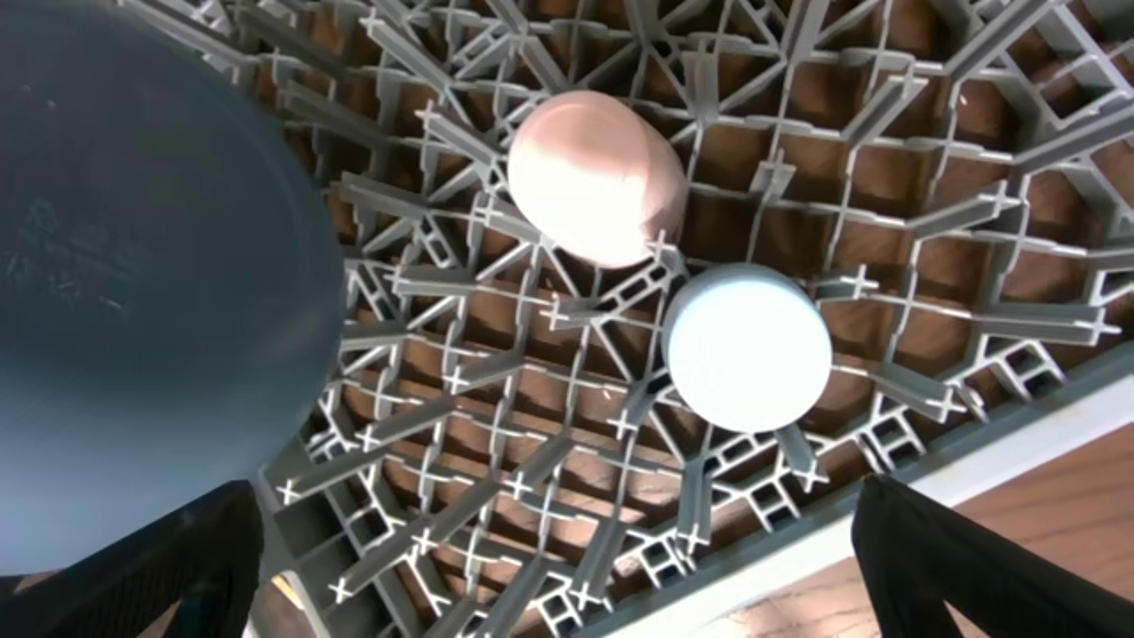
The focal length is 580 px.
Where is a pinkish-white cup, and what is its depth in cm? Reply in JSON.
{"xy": [596, 178], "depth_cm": 21.8}
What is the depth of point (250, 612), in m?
0.09
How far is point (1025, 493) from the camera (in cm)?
27.9
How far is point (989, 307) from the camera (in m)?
0.26
